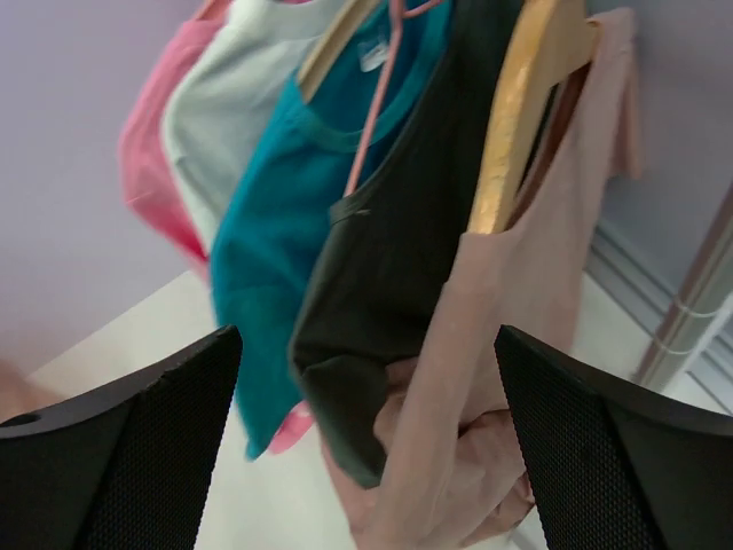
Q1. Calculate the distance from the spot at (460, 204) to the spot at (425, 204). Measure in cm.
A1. Approx. 7.1 cm

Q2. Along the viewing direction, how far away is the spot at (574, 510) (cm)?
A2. Approx. 9.4 cm

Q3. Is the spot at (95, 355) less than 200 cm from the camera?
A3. Yes

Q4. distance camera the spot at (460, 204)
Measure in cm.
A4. Approx. 40.3 cm

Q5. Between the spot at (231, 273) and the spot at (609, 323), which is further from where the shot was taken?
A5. The spot at (609, 323)

